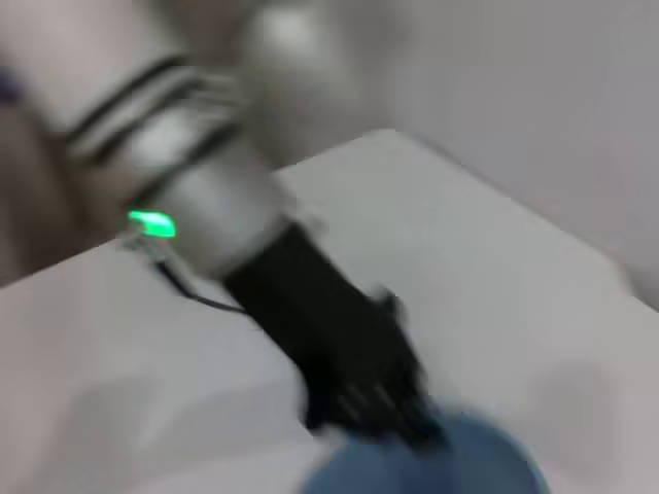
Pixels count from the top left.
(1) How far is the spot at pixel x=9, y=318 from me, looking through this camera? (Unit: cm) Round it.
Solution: 65 centimetres.
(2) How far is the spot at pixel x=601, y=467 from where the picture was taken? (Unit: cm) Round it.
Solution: 40 centimetres.
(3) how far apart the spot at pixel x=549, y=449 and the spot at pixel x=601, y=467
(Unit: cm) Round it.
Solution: 3 centimetres.
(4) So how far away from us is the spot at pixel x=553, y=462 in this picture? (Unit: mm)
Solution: 406 millimetres.
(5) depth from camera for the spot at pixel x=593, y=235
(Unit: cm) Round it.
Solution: 56 centimetres.
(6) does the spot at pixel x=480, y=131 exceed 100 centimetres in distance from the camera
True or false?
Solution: False.
